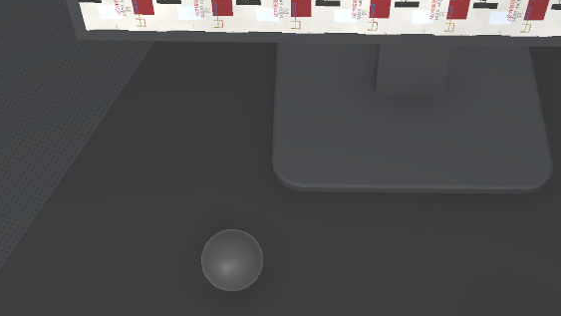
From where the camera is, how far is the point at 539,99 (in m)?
0.726

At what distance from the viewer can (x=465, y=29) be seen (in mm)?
651

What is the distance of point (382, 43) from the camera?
2.185 feet

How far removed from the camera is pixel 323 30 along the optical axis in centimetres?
65.6

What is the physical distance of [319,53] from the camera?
0.758 meters

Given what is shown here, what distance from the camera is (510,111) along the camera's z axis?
28.26 inches

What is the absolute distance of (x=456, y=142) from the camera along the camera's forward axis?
2.297ft

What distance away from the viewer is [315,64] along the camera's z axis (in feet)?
2.464

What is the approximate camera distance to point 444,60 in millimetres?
693
